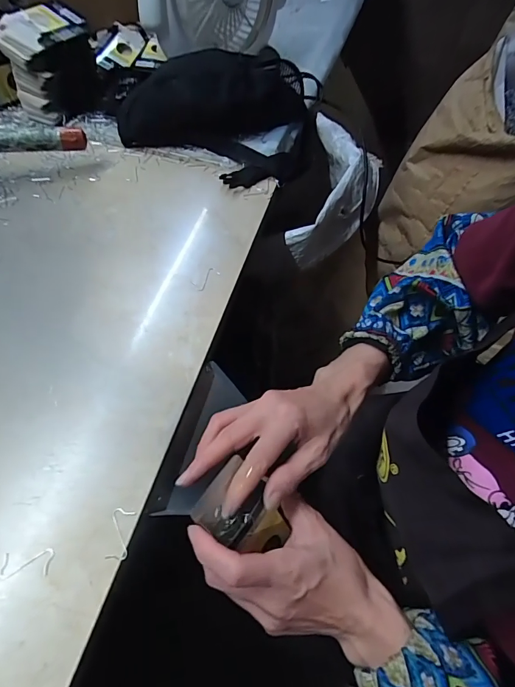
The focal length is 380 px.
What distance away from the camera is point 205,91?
1.703 ft

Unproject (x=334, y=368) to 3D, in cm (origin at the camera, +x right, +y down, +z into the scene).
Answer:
(7.3, 2.3, 36.4)

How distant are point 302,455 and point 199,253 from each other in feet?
0.890

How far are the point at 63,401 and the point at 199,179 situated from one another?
35.0 cm

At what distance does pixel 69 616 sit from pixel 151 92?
581 mm

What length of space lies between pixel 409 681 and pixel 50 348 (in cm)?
39.3

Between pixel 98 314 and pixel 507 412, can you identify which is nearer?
pixel 507 412

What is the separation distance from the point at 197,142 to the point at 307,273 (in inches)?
10.29

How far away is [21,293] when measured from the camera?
41.0 cm

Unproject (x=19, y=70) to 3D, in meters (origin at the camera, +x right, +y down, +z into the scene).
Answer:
(-0.334, -0.382, 0.531)

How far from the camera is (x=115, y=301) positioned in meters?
0.418

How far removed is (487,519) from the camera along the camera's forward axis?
225 mm

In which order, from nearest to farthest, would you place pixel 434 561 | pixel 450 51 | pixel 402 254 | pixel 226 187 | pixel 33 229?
pixel 434 561, pixel 33 229, pixel 226 187, pixel 402 254, pixel 450 51

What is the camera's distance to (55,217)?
471 millimetres

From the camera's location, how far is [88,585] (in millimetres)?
277

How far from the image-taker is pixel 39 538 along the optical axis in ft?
0.953

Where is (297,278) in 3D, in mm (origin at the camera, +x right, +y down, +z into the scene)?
(68, -112, 655)

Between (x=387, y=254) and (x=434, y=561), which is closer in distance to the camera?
(x=434, y=561)

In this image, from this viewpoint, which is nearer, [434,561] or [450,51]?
[434,561]

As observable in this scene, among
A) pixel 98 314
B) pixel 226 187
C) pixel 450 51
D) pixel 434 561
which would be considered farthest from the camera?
pixel 450 51

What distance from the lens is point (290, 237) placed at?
0.555 metres

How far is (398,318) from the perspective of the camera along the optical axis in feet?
1.242

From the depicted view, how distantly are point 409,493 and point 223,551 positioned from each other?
145 millimetres
